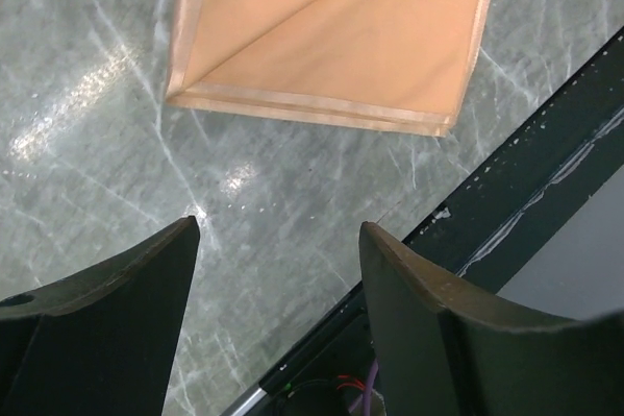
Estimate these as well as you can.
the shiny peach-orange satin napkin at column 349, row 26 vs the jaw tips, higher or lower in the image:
higher
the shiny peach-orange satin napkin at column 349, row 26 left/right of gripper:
right
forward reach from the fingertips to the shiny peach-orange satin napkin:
21 cm
